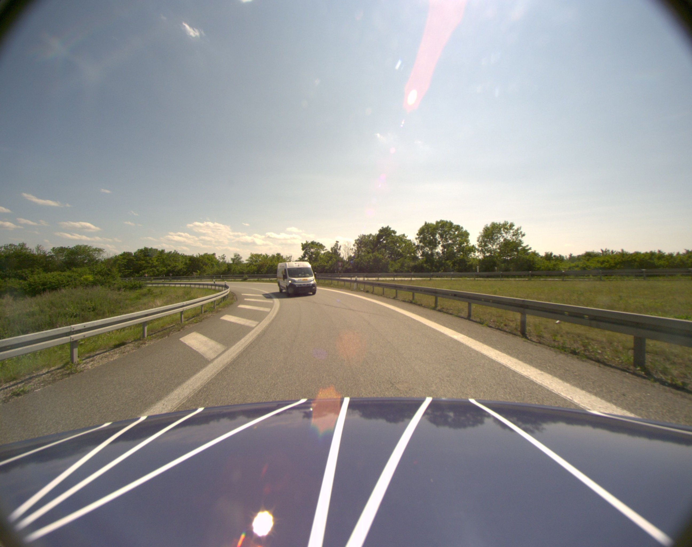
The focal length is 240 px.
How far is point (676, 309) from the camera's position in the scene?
756 cm

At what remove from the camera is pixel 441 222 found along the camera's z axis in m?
40.8

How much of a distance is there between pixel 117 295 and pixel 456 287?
132 ft

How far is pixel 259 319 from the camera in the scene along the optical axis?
9.57m

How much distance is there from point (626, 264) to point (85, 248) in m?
121

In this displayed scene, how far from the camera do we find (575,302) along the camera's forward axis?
959cm

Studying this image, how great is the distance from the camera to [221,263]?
71.8 meters

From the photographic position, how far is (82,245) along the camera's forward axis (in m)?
75.5

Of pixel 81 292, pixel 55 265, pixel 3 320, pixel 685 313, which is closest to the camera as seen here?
pixel 685 313

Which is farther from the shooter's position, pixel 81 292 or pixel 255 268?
pixel 255 268

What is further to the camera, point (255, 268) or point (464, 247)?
point (255, 268)

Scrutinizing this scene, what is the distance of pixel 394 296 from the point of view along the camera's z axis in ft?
49.3

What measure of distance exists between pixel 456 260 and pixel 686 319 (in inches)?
1113

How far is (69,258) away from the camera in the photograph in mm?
73927

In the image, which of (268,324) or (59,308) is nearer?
(268,324)

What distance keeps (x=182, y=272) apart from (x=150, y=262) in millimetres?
17019

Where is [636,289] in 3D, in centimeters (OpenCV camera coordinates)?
(1485, 70, 1248)

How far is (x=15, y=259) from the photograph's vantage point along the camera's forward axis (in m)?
69.8

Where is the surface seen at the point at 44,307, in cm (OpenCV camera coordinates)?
(-3088, 318, 2478)

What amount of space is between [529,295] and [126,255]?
333ft

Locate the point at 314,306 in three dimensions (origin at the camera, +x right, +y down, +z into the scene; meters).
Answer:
(-1.65, 1.52, 12.36)

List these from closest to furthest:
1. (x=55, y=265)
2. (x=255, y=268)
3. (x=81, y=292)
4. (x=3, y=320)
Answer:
(x=3, y=320) < (x=81, y=292) < (x=255, y=268) < (x=55, y=265)

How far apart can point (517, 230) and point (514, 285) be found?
754 inches
